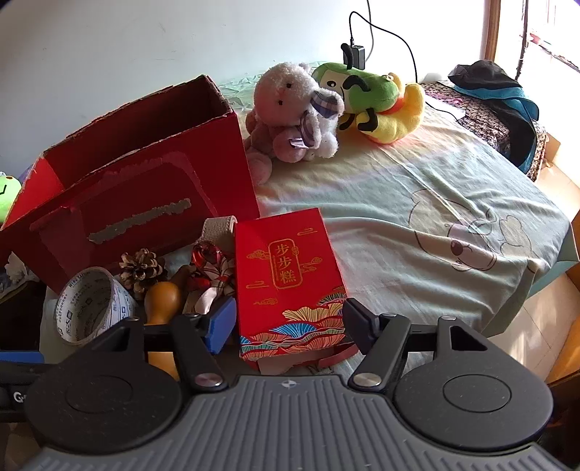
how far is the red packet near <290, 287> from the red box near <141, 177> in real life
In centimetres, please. 16.1 centimetres.
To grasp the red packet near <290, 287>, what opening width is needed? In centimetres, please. 7.8 centimetres.
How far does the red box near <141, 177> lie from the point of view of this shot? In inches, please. 8.3 inches.
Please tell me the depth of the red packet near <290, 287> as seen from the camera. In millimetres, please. 198 millimetres.
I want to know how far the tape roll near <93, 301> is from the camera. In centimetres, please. 22.8 centimetres.
